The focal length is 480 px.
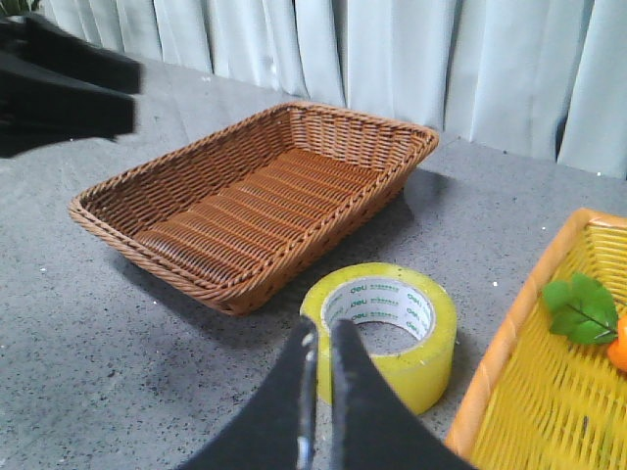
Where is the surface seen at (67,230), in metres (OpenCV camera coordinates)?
(-0.284, 0.007, 0.548)

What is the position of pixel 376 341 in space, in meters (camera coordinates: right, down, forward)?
(0.048, 0.094, 0.387)

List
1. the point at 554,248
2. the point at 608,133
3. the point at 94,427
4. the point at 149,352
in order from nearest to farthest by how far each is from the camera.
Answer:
the point at 94,427 < the point at 554,248 < the point at 149,352 < the point at 608,133

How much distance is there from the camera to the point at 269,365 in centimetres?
36.9

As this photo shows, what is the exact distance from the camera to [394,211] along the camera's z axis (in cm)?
53.6

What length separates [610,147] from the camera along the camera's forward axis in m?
0.554

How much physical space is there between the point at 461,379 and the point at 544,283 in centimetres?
9.0

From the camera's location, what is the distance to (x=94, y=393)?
359mm

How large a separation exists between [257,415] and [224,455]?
11mm

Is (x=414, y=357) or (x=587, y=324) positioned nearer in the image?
(x=414, y=357)

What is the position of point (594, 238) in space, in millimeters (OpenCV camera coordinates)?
(224, 11, 392)

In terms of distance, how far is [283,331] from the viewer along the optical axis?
398mm

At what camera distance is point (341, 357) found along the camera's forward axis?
0.092 m

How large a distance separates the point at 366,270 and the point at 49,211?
1.393ft

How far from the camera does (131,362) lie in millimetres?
380

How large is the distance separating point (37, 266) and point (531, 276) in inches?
18.25

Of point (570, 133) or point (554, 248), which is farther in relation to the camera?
point (570, 133)

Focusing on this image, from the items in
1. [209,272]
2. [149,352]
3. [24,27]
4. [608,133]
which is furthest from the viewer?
[608,133]

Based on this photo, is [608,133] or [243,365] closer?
[243,365]

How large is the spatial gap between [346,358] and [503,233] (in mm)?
441

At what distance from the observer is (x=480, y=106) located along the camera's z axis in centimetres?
62.7

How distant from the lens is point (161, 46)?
1.098 metres

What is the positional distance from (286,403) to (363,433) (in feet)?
0.047
